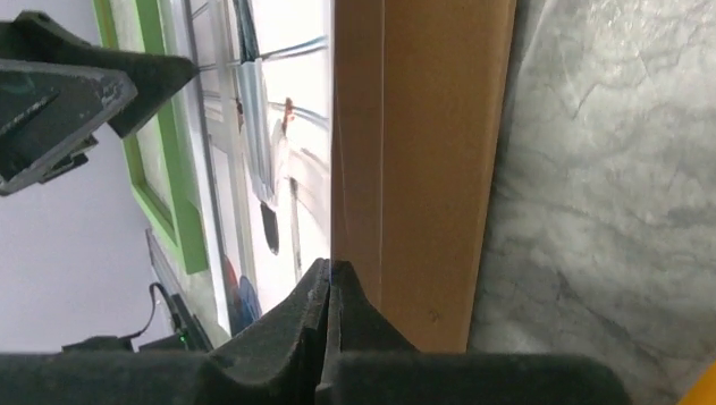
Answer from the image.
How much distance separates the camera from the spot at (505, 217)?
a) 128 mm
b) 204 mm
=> a) 128 mm
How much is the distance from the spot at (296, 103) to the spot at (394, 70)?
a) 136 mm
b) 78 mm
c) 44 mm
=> b) 78 mm
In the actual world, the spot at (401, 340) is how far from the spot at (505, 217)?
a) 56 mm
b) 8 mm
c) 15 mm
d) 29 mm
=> a) 56 mm
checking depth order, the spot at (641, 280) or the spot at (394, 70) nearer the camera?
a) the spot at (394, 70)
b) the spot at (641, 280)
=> b) the spot at (641, 280)
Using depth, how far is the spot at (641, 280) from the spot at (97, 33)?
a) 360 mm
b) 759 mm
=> b) 759 mm
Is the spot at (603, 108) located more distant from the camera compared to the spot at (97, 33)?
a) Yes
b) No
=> b) No
